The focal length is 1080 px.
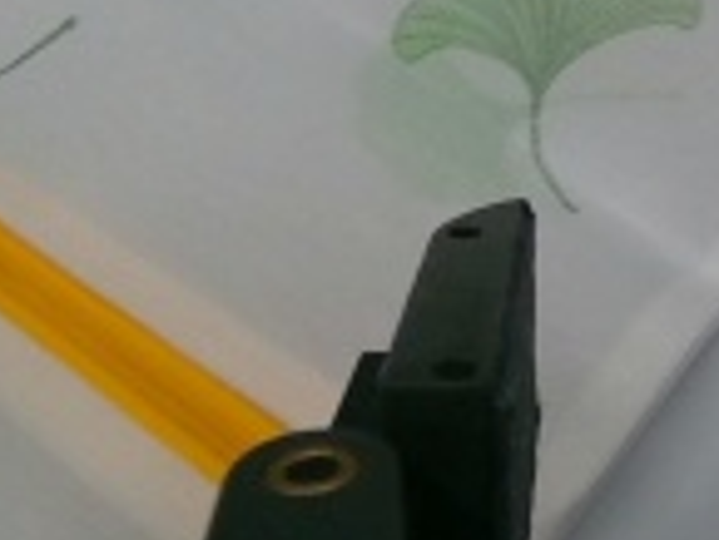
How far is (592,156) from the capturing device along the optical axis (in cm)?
19.2

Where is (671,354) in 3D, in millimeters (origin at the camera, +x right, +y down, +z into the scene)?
(51, 14, 172)

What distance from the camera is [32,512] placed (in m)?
0.166

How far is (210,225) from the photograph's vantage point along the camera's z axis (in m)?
0.190

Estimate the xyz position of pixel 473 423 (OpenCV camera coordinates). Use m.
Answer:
(0.008, 0.010, 0.075)

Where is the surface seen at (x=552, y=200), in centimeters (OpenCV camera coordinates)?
(3.4, -1.2, 18.9)

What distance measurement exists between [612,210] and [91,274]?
0.087 m

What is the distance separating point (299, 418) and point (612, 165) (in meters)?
0.071

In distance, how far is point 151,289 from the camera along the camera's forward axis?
0.605ft

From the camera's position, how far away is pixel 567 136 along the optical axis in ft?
0.639

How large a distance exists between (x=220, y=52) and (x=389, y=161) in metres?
0.041

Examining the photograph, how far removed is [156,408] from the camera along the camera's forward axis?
6.80 inches

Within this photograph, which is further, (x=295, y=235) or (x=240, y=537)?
(x=295, y=235)

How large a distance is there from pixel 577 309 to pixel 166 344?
6.5 centimetres

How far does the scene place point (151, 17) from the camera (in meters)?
0.216

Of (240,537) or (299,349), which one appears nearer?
(240,537)

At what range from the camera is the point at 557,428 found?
0.548ft

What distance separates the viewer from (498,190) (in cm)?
19.1

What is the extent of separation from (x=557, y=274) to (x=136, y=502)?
0.240 ft
